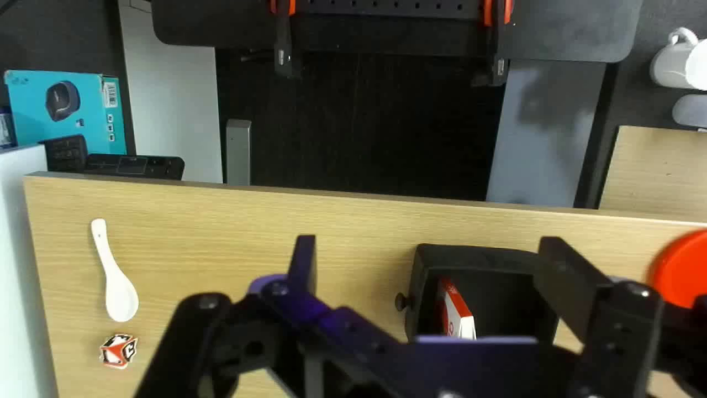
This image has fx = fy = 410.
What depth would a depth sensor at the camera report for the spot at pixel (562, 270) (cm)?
approximately 14.1 cm
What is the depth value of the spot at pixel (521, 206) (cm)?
approximately 52.8 cm
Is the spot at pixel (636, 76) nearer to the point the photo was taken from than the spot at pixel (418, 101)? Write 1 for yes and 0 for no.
1
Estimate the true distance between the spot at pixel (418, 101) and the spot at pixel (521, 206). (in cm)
approximately 79.4 cm
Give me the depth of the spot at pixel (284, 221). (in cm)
approximately 52.7 cm
